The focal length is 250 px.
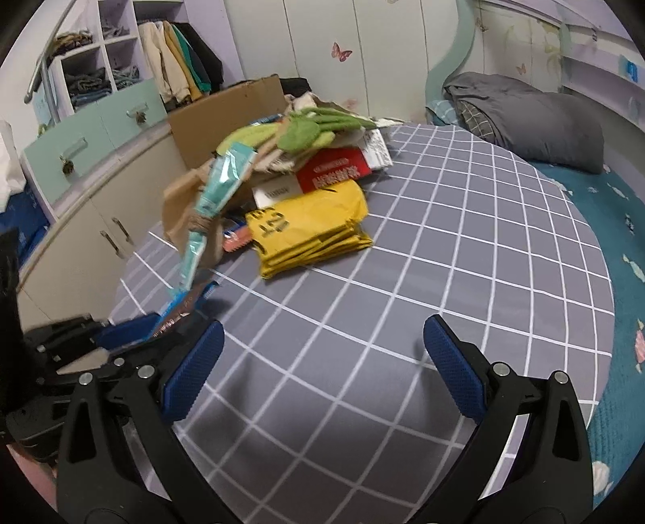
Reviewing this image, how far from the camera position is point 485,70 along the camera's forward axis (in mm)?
1000

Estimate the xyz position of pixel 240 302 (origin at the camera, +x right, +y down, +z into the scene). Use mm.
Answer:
(-63, 41, 177)

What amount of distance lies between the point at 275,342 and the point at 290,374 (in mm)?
25

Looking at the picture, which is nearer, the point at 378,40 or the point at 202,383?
the point at 202,383

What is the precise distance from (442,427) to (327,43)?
5.347 ft

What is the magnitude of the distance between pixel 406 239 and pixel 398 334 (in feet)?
0.276

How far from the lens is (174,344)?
5.13 inches

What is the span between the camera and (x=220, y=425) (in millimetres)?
110

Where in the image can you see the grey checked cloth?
(363, 282)

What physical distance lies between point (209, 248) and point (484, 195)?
0.883ft

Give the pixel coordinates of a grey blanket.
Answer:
[524, 113]

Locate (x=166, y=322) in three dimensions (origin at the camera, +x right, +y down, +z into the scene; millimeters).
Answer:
(-105, 49, 136)

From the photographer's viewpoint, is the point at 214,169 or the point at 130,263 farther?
the point at 130,263

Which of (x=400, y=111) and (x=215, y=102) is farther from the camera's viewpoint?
(x=400, y=111)

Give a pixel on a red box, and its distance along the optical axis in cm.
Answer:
(335, 173), 20.9 cm

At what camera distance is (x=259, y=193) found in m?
0.203

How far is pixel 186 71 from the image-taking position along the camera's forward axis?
84.3cm

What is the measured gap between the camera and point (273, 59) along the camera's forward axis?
1172 millimetres

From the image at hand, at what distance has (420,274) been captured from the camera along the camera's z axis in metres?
0.166

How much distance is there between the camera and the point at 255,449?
3.86 inches
